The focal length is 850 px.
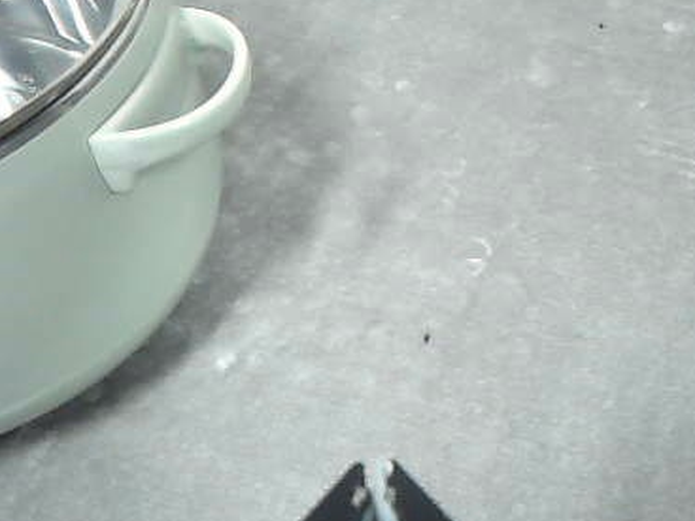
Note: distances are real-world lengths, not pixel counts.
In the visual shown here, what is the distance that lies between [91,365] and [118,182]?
0.077 metres

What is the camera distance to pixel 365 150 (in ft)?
1.442

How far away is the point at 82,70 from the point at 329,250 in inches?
6.19

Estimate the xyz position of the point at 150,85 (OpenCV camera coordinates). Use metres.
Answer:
(-0.066, -0.058, 0.292)

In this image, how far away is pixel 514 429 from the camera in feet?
1.090

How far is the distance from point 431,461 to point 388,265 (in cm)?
10.1

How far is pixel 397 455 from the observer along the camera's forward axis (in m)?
0.329

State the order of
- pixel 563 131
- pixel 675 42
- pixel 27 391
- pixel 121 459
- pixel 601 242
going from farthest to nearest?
pixel 675 42
pixel 563 131
pixel 601 242
pixel 121 459
pixel 27 391

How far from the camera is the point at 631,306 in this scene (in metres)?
0.366

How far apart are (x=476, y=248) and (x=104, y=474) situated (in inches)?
7.44

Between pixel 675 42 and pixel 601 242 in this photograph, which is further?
pixel 675 42

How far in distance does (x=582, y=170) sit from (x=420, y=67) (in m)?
0.115

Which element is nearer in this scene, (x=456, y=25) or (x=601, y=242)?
(x=601, y=242)

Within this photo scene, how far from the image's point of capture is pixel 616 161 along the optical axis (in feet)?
1.388

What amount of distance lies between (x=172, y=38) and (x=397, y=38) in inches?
8.40

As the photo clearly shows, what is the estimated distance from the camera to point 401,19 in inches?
19.96

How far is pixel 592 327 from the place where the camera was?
360mm

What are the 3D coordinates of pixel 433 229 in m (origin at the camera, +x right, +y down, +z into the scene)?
(0.041, -0.015, 0.402)

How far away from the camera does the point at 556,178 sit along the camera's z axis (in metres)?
0.418

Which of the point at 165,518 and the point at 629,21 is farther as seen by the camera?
the point at 629,21

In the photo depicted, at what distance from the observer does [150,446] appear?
1.109ft

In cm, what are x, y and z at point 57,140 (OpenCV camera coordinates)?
(-8.7, -3.6, 26.4)

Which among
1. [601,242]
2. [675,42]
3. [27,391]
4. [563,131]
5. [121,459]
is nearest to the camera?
[27,391]
